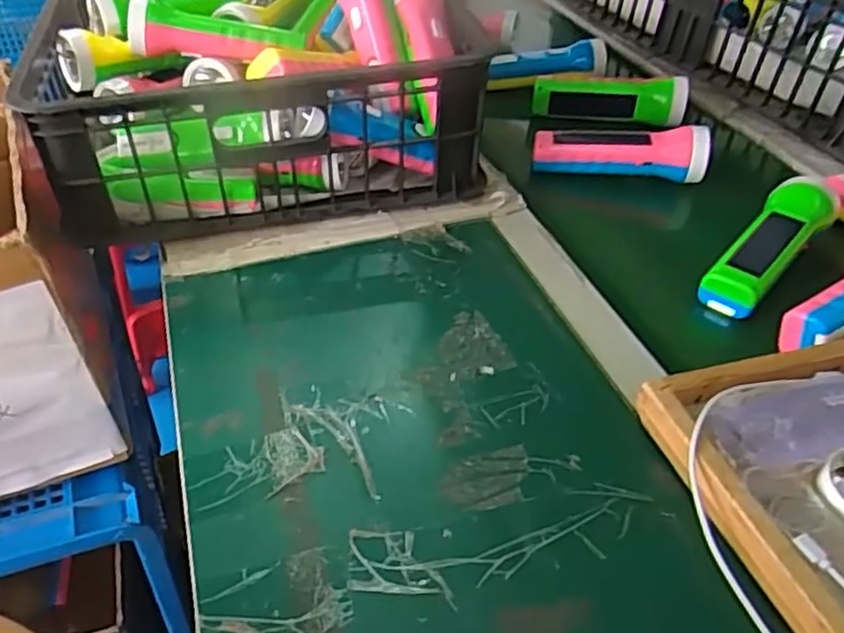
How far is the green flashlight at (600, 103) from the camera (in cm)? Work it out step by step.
Edges: (530, 104), (688, 104)
True span ≈ 17.8 cm
Span in the image = 688 - 530 = 158 px
Focal length ≈ 690 px
Distance = focal length · true span / span in the image = 690 · 17.8 / 158 = 77.7 cm
